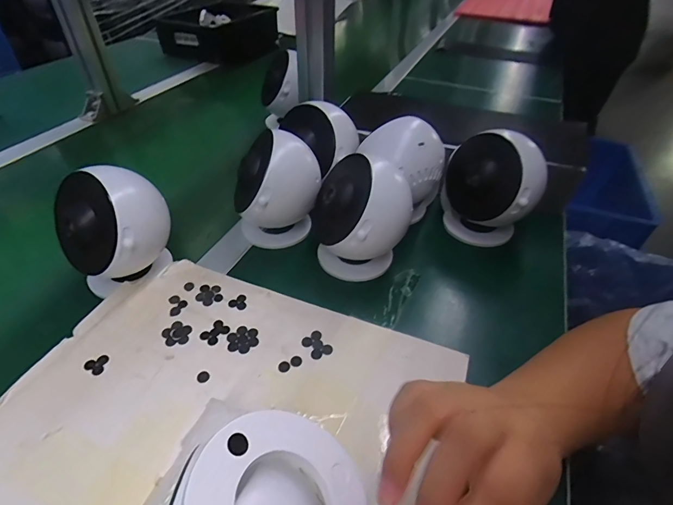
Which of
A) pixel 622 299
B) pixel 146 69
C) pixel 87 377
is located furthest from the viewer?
pixel 146 69

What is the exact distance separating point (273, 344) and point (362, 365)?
0.08 meters

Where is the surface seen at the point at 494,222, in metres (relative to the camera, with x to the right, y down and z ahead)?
(0.184, -0.035, 0.455)

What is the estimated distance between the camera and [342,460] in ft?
0.65

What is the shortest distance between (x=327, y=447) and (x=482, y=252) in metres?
0.34

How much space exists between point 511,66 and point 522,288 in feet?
2.91

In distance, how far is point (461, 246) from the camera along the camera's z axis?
1.567ft

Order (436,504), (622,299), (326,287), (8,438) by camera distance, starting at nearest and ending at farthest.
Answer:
(436,504) < (8,438) < (326,287) < (622,299)

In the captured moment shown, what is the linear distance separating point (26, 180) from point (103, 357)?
1.02 m

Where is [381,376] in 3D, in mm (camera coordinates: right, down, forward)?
(40, 109, 344)

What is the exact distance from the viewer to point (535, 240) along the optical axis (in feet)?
1.54

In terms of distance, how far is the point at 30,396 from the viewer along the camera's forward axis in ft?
1.04

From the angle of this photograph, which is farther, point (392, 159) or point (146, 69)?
point (146, 69)

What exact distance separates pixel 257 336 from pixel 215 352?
4.1 cm

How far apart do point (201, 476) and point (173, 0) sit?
175.6cm

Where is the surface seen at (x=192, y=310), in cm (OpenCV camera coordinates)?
(-14.4, 5.8, 39.1)

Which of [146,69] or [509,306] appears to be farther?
[146,69]

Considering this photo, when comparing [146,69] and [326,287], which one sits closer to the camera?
[326,287]

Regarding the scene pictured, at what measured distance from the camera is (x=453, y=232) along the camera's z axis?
0.49 m

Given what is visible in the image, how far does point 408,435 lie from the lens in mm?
179

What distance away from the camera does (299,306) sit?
1.310 ft

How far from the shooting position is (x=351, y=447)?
0.985ft

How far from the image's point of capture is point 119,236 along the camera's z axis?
1.146 feet
